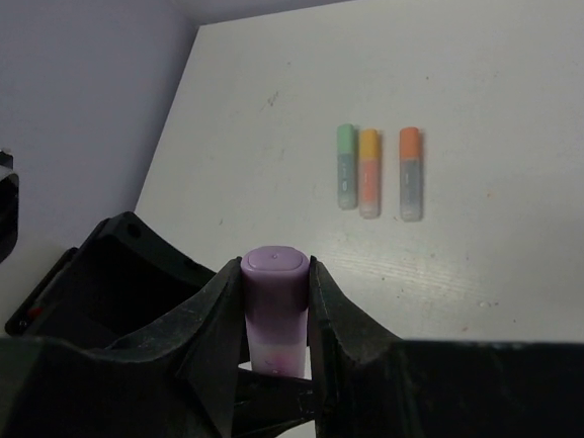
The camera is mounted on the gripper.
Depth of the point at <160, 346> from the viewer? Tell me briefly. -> 7.3 cm from the camera.
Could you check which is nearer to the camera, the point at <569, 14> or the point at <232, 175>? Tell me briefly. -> Closer: the point at <569, 14>
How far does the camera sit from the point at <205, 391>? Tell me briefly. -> It's roughly 8.0 cm from the lens.
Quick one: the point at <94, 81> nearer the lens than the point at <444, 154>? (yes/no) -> no
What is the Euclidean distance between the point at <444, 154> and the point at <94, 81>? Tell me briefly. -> About 58.8 cm.
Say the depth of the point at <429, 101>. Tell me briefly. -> I'd say 51.2 cm.
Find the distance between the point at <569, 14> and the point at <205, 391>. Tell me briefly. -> They're about 57.1 cm apart.
